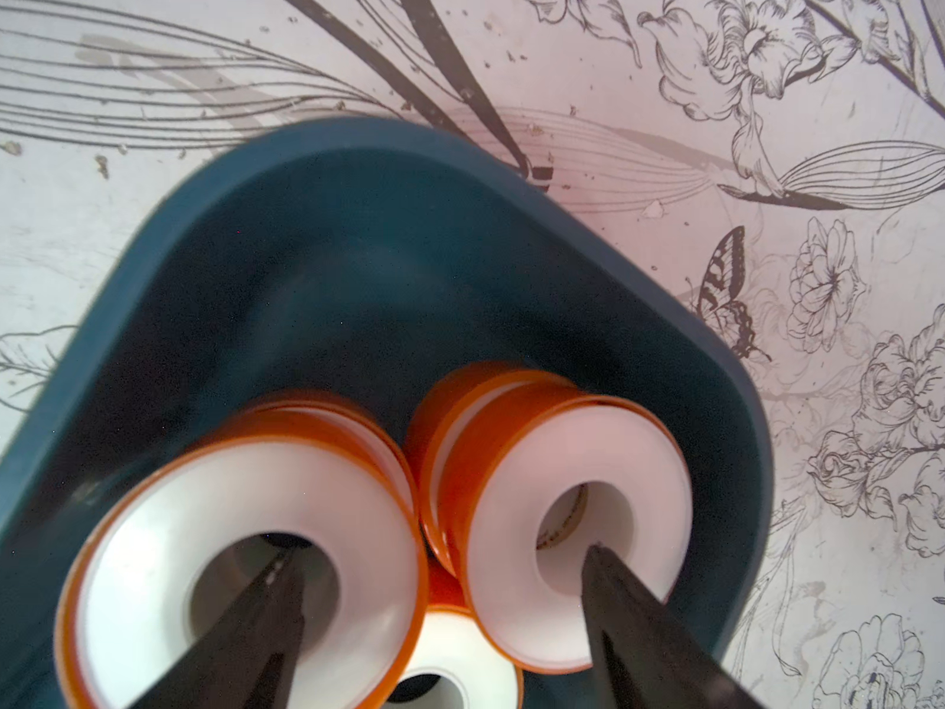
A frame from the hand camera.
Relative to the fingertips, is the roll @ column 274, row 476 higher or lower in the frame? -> The roll @ column 274, row 476 is higher in the frame.
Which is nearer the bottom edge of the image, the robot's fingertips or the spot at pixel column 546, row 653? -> The spot at pixel column 546, row 653 is closer to the bottom edge than the robot's fingertips.
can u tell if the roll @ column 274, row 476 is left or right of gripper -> Should be left.
